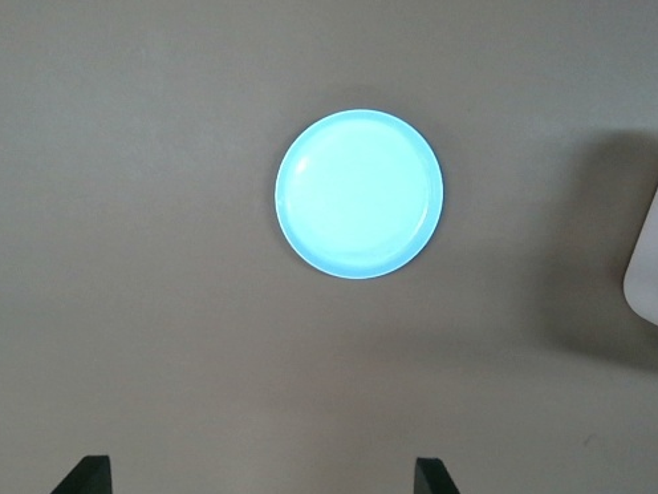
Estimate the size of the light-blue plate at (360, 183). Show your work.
True span ≈ 18.7 cm
Edge pixels: (359, 109), (359, 278)
Span in the image = 278 − 109 = 169 px
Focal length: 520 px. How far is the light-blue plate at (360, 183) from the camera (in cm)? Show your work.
Distance from the camera = focal length × true span ÷ span in the image = 520 × 18.7 ÷ 169 = 57.5 cm
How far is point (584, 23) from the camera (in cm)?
54.0
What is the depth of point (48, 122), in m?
0.603
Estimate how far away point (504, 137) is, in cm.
56.8
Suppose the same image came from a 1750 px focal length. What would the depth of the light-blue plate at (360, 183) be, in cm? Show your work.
Distance from the camera = focal length × true span ÷ span in the image = 1750 × 18.7 ÷ 169 = 193.6 cm
